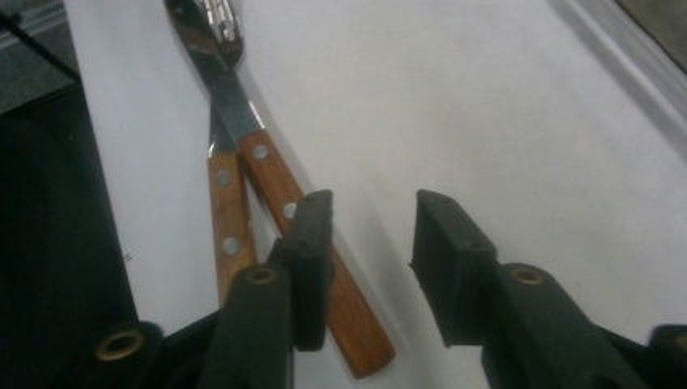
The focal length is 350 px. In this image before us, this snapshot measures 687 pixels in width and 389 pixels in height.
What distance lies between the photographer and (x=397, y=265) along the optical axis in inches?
5.24

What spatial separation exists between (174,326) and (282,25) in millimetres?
141

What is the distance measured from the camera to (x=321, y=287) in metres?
0.07

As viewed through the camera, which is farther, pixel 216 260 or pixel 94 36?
pixel 94 36

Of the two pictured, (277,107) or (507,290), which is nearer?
(507,290)

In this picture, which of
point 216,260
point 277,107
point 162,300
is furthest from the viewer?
point 277,107

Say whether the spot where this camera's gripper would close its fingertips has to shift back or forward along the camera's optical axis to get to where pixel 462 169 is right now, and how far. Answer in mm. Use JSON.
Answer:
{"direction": "forward", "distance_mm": 30}

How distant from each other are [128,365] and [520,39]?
0.18 metres

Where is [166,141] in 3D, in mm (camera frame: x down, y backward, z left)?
(-23, -155, 78)

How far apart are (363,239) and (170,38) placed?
13.6cm

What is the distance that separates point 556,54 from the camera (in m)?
0.15

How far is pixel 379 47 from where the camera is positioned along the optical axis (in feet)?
0.53

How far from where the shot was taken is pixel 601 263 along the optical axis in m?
0.13

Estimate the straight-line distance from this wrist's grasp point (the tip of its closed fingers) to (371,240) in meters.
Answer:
0.03

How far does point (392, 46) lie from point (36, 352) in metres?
0.21

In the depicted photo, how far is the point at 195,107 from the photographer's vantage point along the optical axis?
15.9 cm

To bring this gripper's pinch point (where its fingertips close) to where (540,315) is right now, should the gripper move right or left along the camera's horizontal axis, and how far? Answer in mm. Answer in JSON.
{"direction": "right", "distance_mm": 24}

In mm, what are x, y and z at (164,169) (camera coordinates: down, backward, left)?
(-11, -151, 77)

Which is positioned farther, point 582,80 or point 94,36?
point 94,36

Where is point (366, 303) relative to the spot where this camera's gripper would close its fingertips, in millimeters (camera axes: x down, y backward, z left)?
(32, -11, 0)

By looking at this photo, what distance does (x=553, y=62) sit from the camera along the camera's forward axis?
15.4 centimetres

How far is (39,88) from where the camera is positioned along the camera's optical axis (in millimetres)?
1029

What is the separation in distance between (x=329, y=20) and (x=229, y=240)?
0.12 meters

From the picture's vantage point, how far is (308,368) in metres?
0.12

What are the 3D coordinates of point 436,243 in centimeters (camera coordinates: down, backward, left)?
(1.1, -8.1, -2.2)

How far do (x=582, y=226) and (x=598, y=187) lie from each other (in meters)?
0.02

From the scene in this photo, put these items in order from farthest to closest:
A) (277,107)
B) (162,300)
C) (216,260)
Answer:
(277,107)
(162,300)
(216,260)
